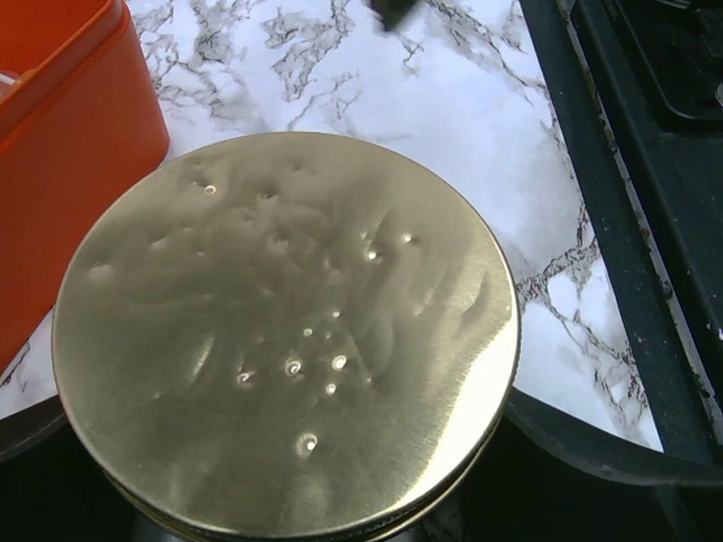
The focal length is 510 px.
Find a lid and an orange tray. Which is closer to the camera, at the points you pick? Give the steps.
Lid: at (287, 315), depth ≈ 8.7 cm
Orange tray: at (0, 210), depth ≈ 13.5 cm
Comparison: 8.7 < 13.5
Closer: lid
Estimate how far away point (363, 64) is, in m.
0.24
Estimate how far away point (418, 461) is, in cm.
7.5
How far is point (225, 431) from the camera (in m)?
0.08
